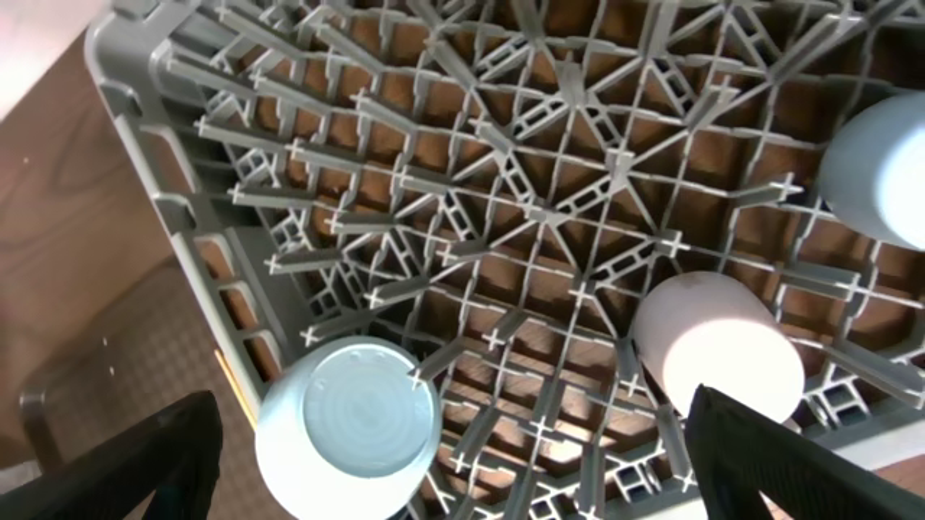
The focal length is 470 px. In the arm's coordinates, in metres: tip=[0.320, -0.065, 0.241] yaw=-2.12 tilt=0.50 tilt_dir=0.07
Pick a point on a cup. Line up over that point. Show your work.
Cup: pixel (711, 341)
Where the gripper would land: (564, 297)
Gap right in the image ≈ 0.074 m
Gap up in the image ≈ -0.006 m
Image right, in the arm's axes = (cos(yaw), sin(yaw)) = (cos(-2.12), sin(-2.12)) = (-0.522, -0.853)
Image up, in the arm's axes = (-sin(yaw), cos(yaw)) = (0.853, -0.522)
Move = gap right × image right + gap up × image up = 0.074 × (-0.522, -0.853) + (-0.006) × (0.853, -0.522) = (-0.044, -0.060) m
Target = tip + move = (0.320, -0.065) + (-0.044, -0.060) = (0.276, -0.125) m
Length of the move = √((-0.044)² + (-0.060)²) = 0.074 m
Already lined up (within 0.02 m)? 0.074 ≥ 0.02, so no
